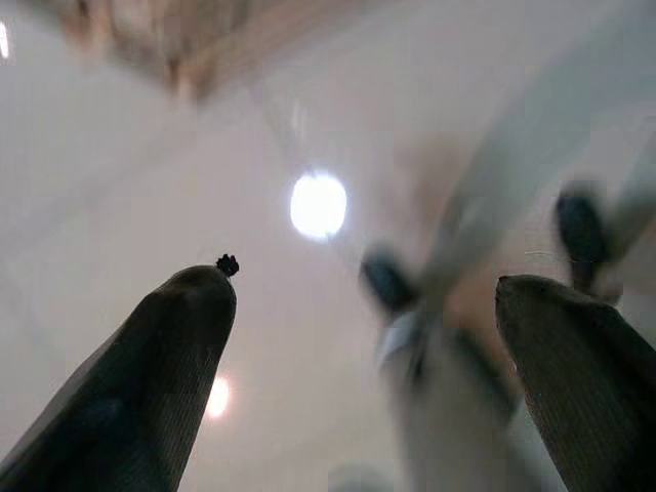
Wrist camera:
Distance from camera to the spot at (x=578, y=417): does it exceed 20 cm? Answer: No.
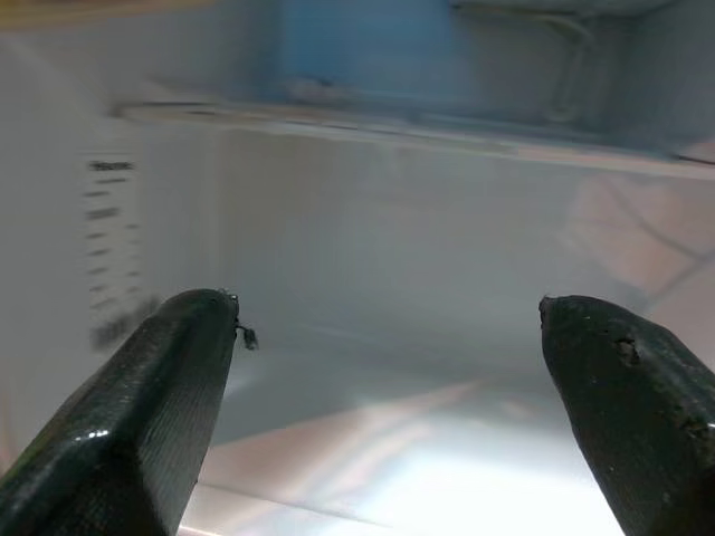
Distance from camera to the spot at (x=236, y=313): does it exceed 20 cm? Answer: No.
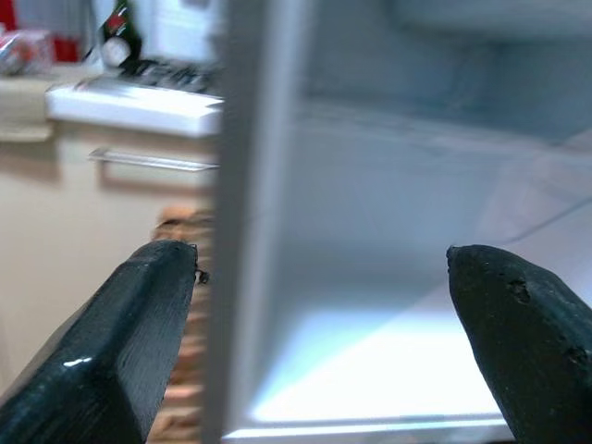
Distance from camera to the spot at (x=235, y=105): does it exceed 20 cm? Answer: No.
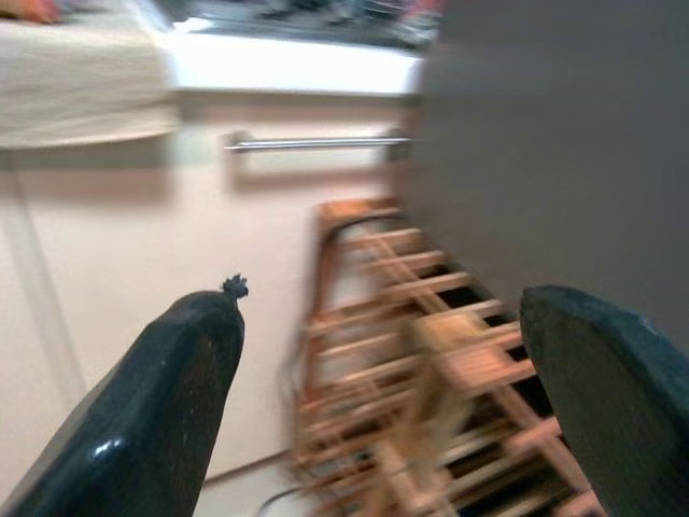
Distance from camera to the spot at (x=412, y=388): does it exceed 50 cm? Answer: No.
